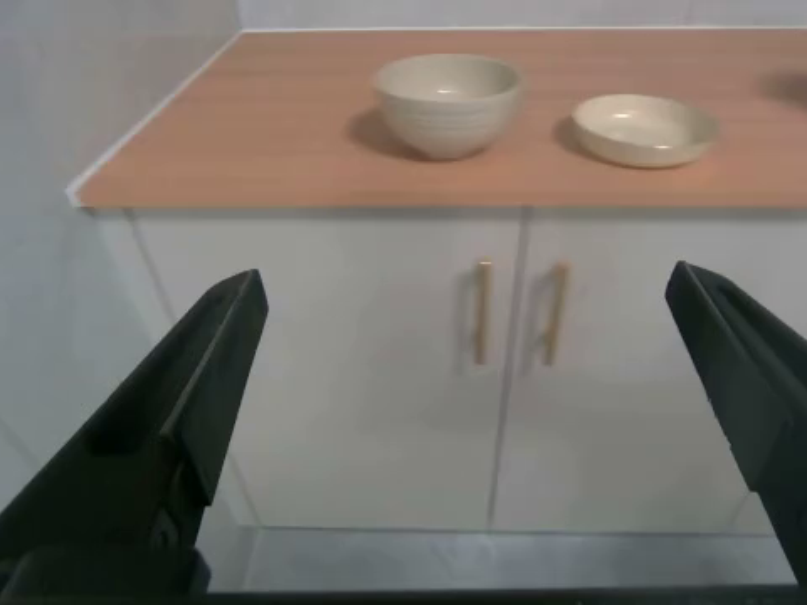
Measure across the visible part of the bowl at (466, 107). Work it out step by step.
Actual size ≈ 12.3 cm
Endpoints: (380, 107), (515, 107)
Size in the image = 515 - 380 = 135 px
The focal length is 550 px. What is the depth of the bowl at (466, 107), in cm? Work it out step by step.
Depth = focal length * actual size / size in the image = 550 * 12.3 / 135 = 50.1 cm
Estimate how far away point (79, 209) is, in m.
0.514
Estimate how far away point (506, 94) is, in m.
0.478
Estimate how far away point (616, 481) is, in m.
0.841
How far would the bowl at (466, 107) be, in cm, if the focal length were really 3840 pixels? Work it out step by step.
Depth = focal length * actual size / size in the image = 3840 * 12.3 / 135 = 349.9 cm
